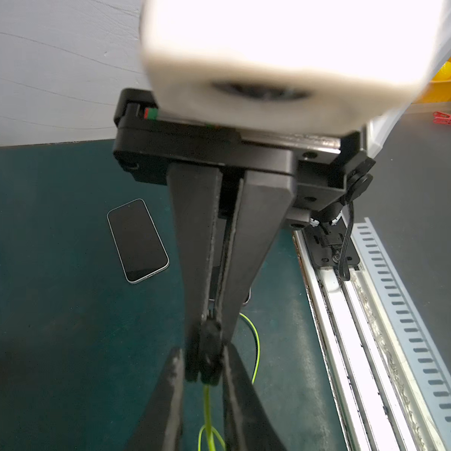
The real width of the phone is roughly 7.2 centimeters.
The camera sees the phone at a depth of 42.6 centimeters.
